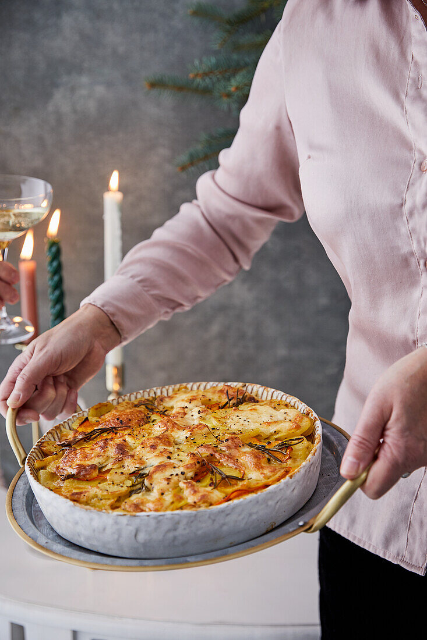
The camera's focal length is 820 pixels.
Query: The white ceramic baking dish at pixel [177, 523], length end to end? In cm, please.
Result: 25.0 cm
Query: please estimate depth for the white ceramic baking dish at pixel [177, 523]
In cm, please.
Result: 74.2 cm
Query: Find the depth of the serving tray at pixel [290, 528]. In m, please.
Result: 0.765 m
